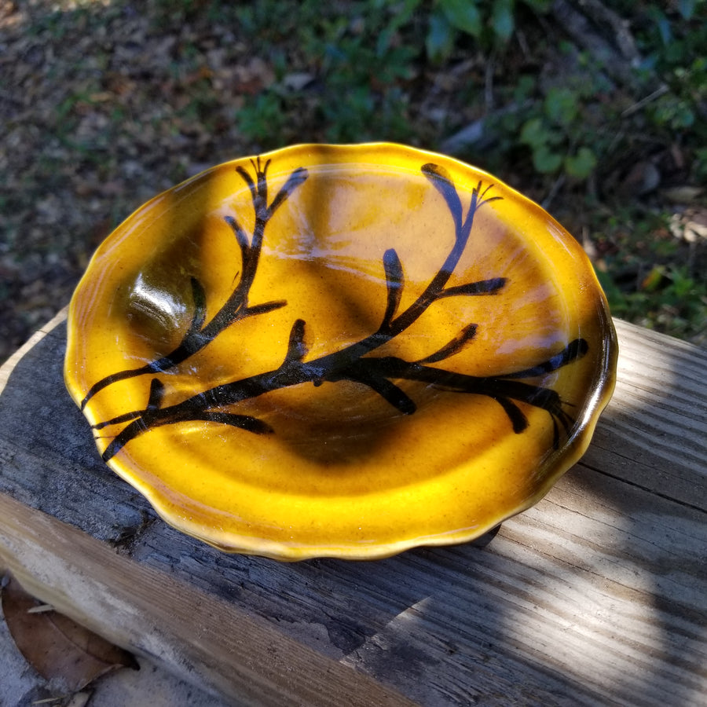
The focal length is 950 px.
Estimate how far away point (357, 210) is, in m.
0.383
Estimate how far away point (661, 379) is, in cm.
36.6
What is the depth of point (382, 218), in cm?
38.0
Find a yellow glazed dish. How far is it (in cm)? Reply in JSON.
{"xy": [339, 352], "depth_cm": 36.4}
